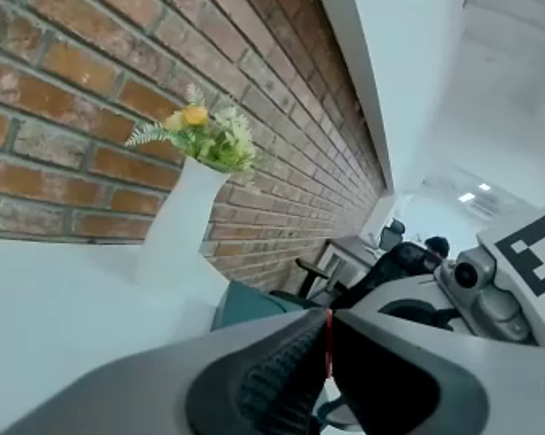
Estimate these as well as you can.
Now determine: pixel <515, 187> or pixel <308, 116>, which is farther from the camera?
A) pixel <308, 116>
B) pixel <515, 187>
B) pixel <515, 187>
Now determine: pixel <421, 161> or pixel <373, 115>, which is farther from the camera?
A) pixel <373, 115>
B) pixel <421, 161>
B) pixel <421, 161>
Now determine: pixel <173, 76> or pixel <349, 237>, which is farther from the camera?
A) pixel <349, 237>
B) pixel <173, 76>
A) pixel <349, 237>
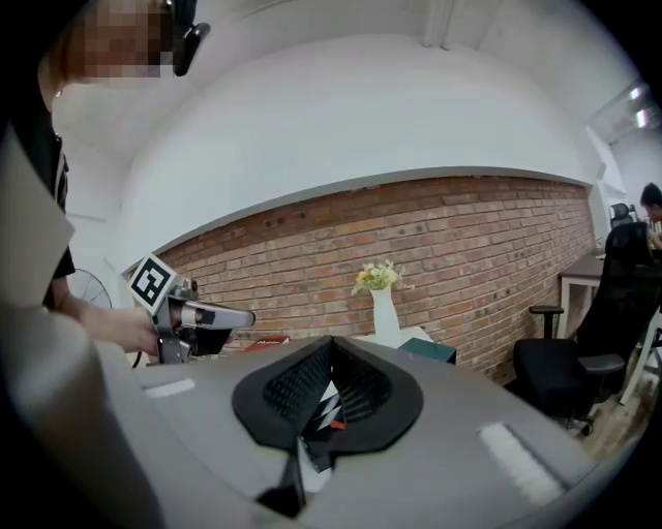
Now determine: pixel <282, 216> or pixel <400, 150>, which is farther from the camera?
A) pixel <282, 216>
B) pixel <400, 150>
A) pixel <282, 216>
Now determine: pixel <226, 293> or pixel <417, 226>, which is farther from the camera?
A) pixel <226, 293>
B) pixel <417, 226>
A) pixel <226, 293>
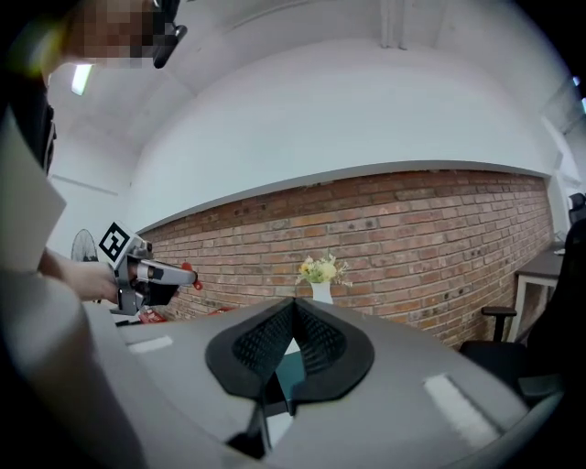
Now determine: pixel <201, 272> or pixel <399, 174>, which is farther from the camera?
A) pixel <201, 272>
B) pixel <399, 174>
A) pixel <201, 272>
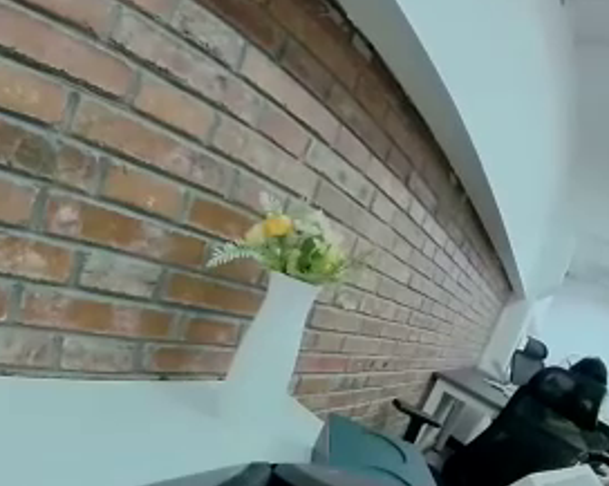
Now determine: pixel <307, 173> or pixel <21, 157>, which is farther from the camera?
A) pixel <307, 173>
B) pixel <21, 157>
A) pixel <307, 173>
